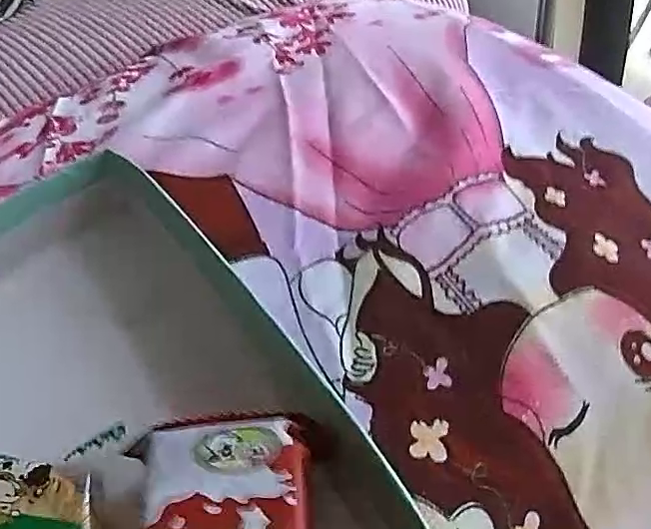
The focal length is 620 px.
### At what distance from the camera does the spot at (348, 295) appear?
8.3 in

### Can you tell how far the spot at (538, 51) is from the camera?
13.4 in

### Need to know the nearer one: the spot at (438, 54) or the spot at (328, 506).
the spot at (328, 506)

